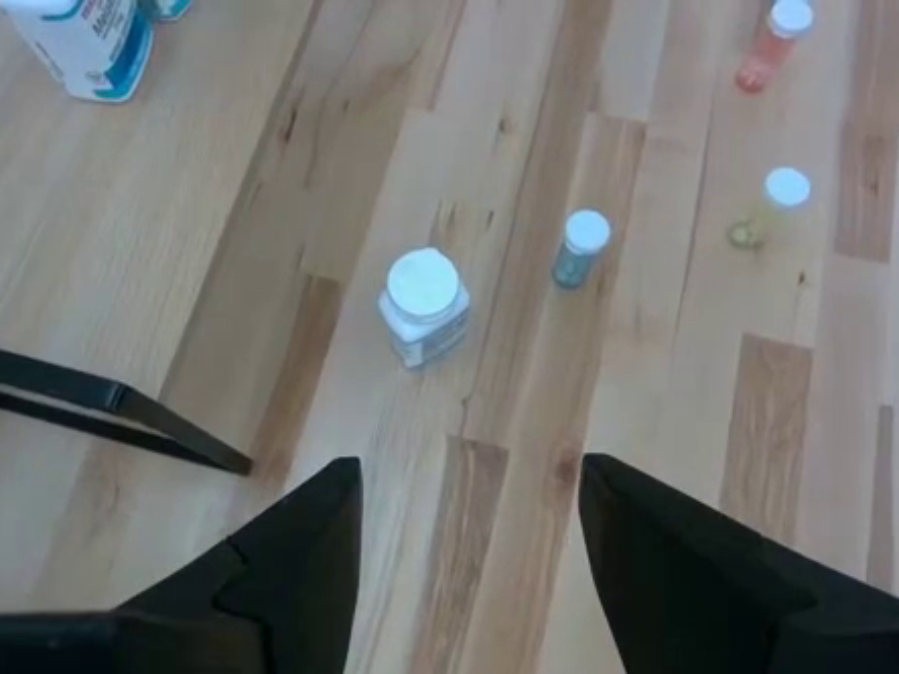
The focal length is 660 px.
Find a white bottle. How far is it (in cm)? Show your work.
Position in the image: (425, 303)
Edge pixels: (387, 324), (461, 284)
Size in the image = √((461 − 387)² + (324 − 284)²) = 84 px
Actual size ≈ 4.8 cm
Distance from the camera = focal length × actual size / size in the image = 660 × 4.8 / 84 = 37.7 cm
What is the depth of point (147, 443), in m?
0.423
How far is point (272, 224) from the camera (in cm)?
47.0
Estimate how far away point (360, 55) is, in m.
0.510
